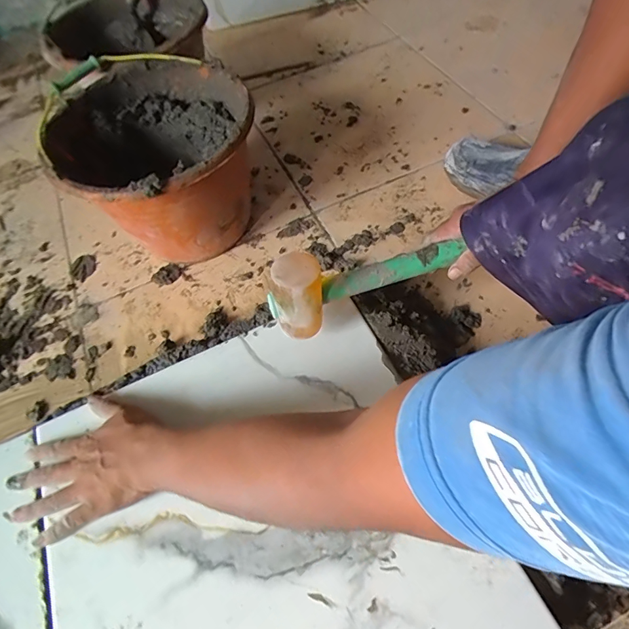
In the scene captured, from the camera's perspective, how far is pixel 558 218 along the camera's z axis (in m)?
0.19

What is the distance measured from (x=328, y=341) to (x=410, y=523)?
29.1cm

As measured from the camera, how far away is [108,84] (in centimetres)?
60.1

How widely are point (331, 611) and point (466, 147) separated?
644 millimetres

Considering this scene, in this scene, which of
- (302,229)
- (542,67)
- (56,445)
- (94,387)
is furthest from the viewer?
(542,67)

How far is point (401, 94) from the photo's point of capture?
81.9cm

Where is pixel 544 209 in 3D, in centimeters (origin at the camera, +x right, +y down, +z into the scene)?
(11.2, -5.1, 19.7)

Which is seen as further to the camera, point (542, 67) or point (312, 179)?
point (542, 67)

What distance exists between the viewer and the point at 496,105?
0.78 meters

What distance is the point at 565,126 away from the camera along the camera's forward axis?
38.7cm

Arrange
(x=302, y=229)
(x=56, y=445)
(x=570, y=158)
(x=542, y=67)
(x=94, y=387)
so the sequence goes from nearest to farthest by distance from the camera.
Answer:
(x=570, y=158)
(x=56, y=445)
(x=94, y=387)
(x=302, y=229)
(x=542, y=67)

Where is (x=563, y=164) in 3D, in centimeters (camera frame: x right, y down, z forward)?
(11.7, -7.1, 19.0)

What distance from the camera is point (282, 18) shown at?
3.315 ft

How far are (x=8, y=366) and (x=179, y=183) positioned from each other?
392 mm

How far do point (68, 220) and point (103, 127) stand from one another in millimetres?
225

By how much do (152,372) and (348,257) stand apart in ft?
1.04

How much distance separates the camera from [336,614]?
34.8 cm

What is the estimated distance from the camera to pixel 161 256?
25.03 inches

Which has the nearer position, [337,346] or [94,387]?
[337,346]

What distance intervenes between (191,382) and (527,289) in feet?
1.20

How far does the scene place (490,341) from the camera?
536 mm

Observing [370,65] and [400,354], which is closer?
[400,354]

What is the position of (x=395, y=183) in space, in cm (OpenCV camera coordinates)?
(13.9, -22.5, 69.4)
